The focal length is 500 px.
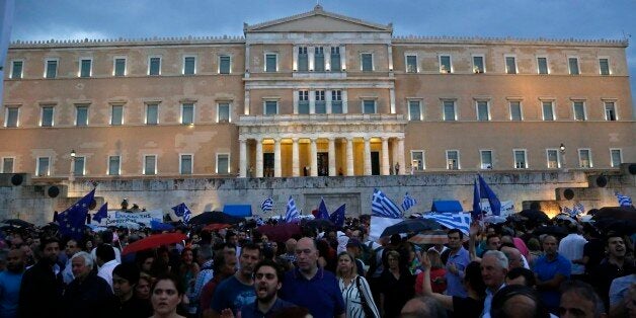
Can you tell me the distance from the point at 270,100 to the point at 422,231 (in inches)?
1236

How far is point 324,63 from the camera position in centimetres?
3959

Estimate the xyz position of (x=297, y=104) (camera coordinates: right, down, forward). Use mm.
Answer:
(-1630, -4254, 39094)

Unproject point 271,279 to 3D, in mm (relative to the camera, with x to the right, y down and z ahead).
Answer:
(-376, 979, 4062)

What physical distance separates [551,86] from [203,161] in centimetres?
2952

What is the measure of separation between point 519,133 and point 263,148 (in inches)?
820

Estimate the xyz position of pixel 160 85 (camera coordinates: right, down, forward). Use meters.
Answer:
(-12.69, -5.92, 40.12)

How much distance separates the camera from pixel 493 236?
7441 millimetres

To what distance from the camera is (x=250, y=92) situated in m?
39.4

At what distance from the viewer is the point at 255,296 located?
15.2ft

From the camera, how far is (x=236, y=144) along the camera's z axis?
3881 cm

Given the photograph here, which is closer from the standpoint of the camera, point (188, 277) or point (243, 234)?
point (188, 277)

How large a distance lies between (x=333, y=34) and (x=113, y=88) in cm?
1818

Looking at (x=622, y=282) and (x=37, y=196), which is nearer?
(x=622, y=282)

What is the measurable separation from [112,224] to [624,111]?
135ft

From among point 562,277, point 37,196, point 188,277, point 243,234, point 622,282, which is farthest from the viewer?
point 37,196

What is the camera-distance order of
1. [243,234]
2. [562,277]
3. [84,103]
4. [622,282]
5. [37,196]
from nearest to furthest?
[622,282]
[562,277]
[243,234]
[37,196]
[84,103]

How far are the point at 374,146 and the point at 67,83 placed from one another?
990 inches

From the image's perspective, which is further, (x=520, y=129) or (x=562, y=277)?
(x=520, y=129)

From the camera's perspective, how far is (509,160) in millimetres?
40188

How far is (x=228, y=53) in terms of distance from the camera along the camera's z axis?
40.5m

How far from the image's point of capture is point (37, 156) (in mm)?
38688

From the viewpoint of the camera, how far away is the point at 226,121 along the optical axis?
39344 mm
